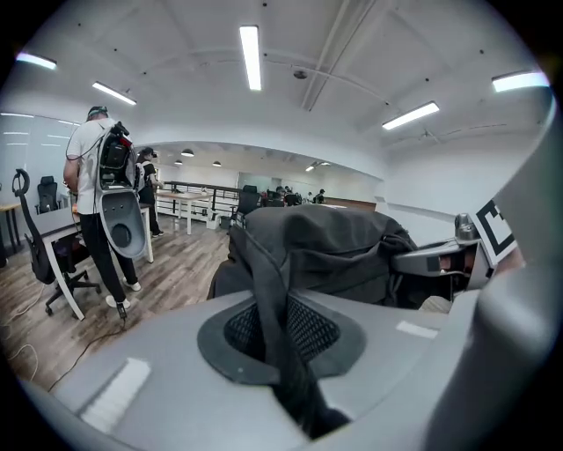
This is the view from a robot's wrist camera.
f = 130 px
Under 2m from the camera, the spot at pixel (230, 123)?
no
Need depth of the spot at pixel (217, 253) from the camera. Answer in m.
It's roughly 2.020m from the lens.
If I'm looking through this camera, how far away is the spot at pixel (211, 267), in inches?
Somewhere near 64.4in.
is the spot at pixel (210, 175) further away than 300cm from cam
yes
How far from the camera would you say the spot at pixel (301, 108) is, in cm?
280.2cm or so.
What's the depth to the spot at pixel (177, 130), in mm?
That's 2642mm.
